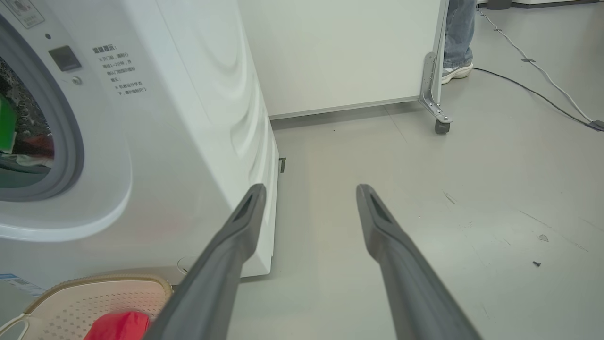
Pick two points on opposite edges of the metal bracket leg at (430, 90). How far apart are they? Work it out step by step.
Real span ≈ 20.4 cm
Endpoints: (423, 64), (438, 121)
Apparent span = √((438 - 423)² + (121 - 64)²) = 59 px
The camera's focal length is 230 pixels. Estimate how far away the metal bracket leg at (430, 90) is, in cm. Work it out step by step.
Distance from the camera = focal length × real span / apparent span = 230 × 20.4 / 59 = 79.5 cm
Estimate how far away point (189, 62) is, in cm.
26.2
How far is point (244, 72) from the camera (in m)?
0.521
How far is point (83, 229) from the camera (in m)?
0.361
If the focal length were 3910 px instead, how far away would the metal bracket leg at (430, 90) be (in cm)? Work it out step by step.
Distance from the camera = focal length × real span / apparent span = 3910 × 20.4 / 59 = 1351.9 cm
